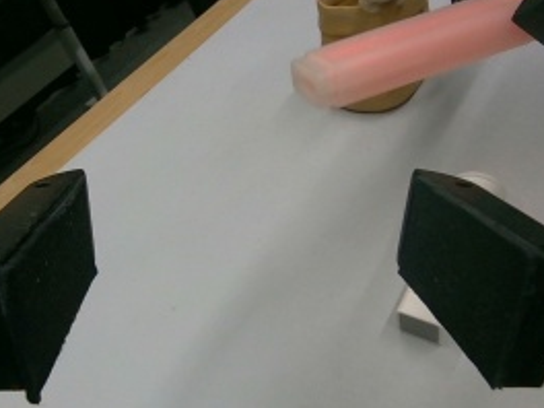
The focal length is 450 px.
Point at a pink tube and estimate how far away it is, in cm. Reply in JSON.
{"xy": [388, 58], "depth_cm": 14.5}
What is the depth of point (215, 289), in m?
0.266
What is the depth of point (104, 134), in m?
0.442
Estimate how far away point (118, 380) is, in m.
0.245
